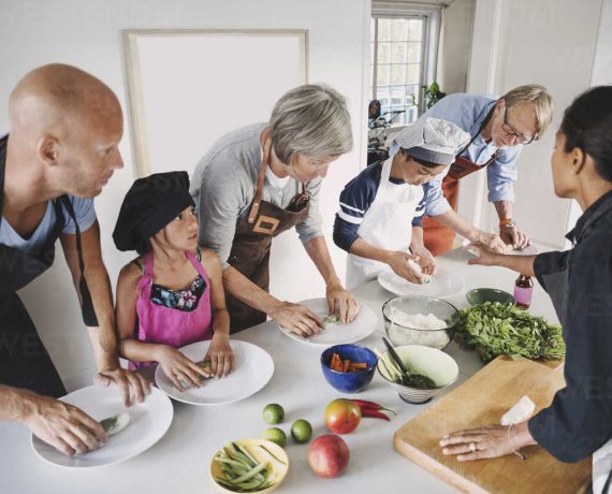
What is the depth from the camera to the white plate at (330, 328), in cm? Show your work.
Edge pixels: (278, 326), (367, 337)
Real size across the line of sight ≈ 28.7 cm
Size in pixels = √((367 - 278)² + (337 - 326)²) = 90 px
Focal length ≈ 510 px
Depth = focal length × real size / size in pixels = 510 × 28.7 / 90 = 162.6 cm
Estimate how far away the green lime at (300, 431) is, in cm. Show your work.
Edge pixels: (301, 418), (301, 444)
Real size across the line of sight ≈ 5.7 cm
Size in pixels = 444 - 418 = 26 px
Depth = focal length × real size / size in pixels = 510 × 5.7 / 26 = 111.8 cm
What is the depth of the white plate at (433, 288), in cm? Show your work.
Edge pixels: (378, 282), (463, 282)
Real size across the line of sight ≈ 32.6 cm
Size in pixels = 463 - 378 = 85 px
Depth = focal length × real size / size in pixels = 510 × 32.6 / 85 = 195.6 cm
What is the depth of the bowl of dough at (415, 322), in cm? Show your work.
Edge pixels: (383, 319), (458, 319)
Real size across the line of sight ≈ 23.4 cm
Size in pixels = 458 - 383 = 75 px
Depth = focal length × real size / size in pixels = 510 × 23.4 / 75 = 159.1 cm
